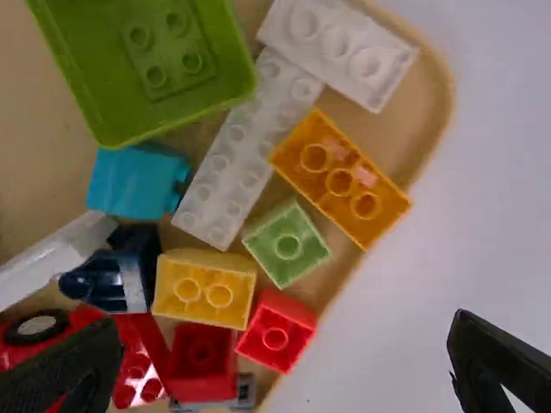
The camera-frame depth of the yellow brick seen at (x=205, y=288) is 166 mm.
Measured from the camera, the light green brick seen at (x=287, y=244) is 163 mm away.
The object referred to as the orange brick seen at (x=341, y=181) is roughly 64 mm long.
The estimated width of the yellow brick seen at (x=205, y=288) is 48 mm.
